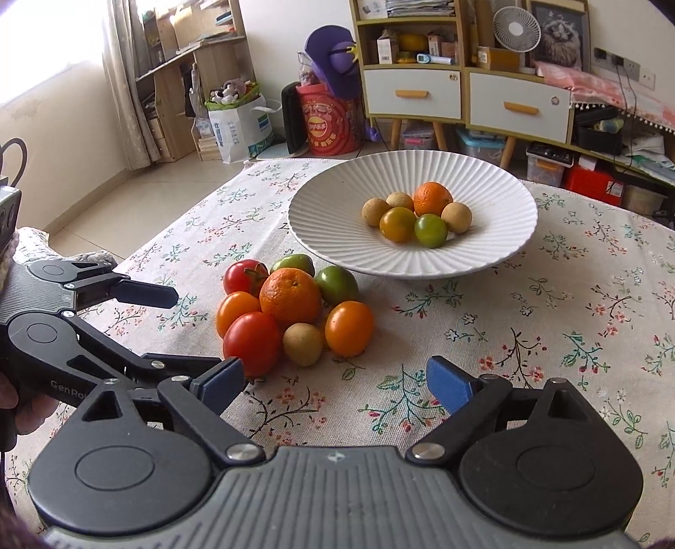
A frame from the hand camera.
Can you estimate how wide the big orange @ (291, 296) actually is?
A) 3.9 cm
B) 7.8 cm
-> A
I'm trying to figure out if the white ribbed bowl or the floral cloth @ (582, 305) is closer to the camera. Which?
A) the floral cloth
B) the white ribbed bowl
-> A
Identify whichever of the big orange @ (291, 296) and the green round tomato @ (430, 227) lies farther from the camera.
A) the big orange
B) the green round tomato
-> B
